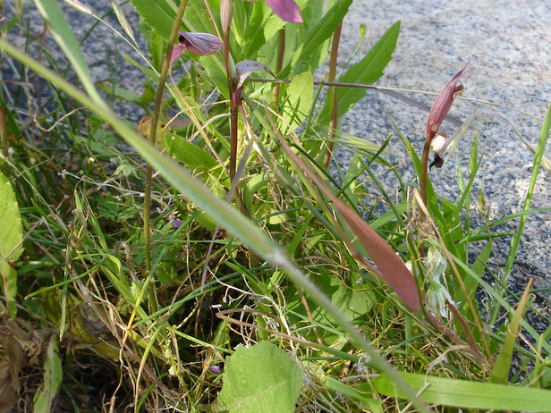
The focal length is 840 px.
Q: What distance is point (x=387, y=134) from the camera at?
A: 441 millimeters.
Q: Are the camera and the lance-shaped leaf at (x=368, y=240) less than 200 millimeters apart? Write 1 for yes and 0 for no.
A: 0
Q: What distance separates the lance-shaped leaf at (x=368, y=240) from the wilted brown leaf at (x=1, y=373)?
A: 164 millimeters.
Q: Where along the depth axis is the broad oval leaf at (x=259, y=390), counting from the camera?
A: 306 millimeters.
